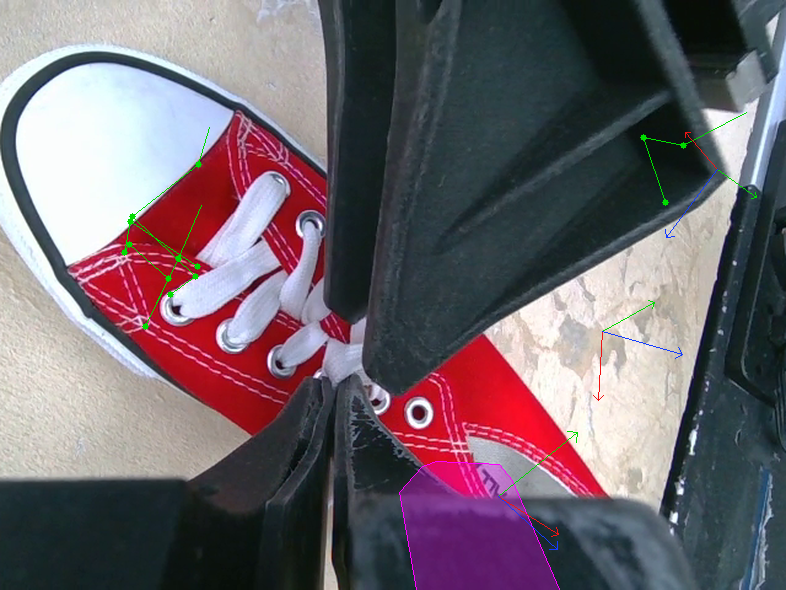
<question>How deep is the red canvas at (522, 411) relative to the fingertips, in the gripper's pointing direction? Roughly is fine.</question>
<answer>around 10 mm</answer>
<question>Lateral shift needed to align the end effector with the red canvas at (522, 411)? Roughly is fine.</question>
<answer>61 mm to the right</answer>
